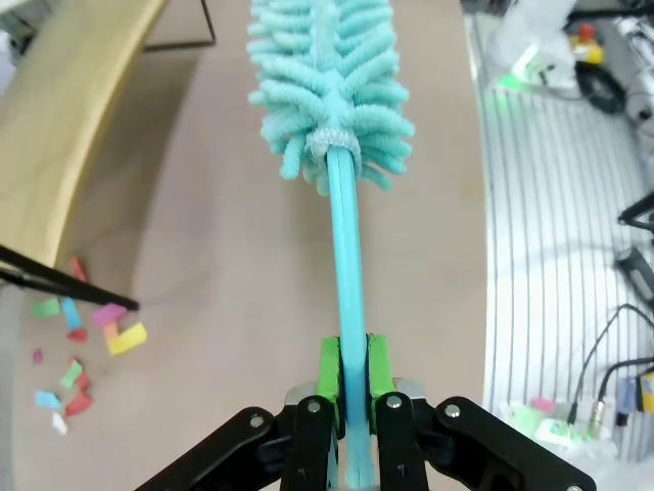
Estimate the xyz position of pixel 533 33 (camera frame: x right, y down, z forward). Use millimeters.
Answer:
(386, -420, 552)

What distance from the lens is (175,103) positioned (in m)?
0.460

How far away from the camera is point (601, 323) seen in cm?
52.3

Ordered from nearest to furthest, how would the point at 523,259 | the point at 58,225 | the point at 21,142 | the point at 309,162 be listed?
the point at 309,162
the point at 58,225
the point at 21,142
the point at 523,259

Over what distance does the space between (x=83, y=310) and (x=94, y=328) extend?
0.097 feet

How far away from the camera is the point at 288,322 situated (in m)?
0.384

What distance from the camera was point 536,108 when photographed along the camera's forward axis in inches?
25.40

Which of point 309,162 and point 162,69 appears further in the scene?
point 162,69

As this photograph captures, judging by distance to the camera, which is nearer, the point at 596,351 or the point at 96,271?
the point at 96,271

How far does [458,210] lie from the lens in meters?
0.424

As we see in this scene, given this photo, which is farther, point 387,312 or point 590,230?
point 590,230

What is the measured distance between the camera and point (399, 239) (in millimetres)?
412

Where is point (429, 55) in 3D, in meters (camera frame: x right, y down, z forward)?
(0.145, -0.294, 0.492)

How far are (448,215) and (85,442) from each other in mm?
519

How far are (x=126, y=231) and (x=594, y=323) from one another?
28.79 inches

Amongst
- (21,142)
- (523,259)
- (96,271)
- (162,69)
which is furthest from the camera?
(523,259)

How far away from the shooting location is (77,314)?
379 millimetres

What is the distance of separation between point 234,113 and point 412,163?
0.239 m

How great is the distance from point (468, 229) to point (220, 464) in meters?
0.392

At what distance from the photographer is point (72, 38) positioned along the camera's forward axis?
0.992ft

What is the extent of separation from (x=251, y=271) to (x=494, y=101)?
22.44 inches

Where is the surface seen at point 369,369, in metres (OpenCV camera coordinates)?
(0.012, 0.040, 0.122)

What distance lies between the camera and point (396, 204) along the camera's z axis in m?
0.424
